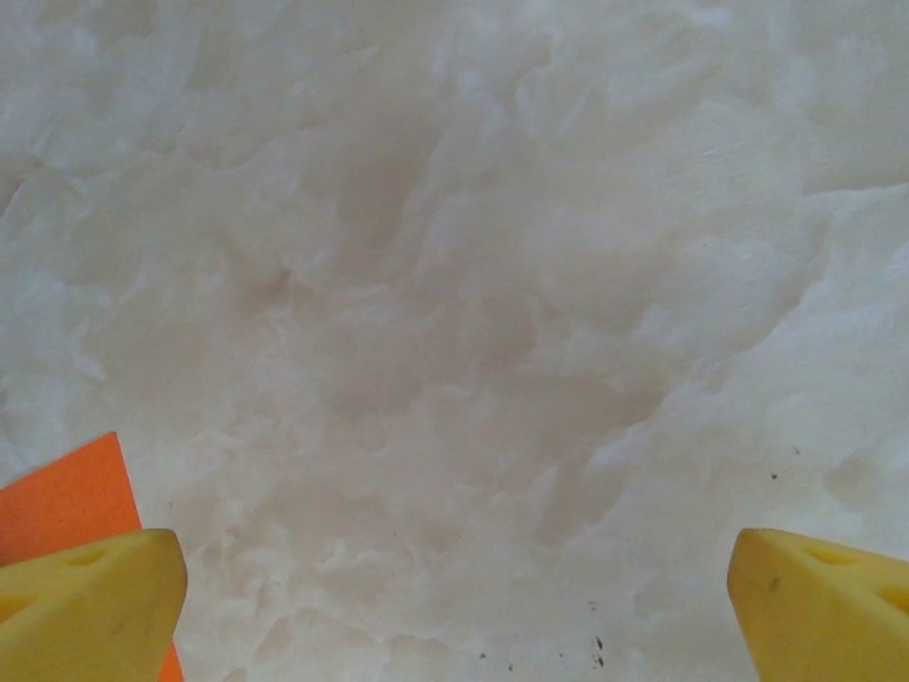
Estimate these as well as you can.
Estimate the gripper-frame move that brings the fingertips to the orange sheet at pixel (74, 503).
left: 14.1 centimetres, down: 6.9 centimetres and forward: 9.1 centimetres
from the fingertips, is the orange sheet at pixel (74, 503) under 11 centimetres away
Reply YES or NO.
NO
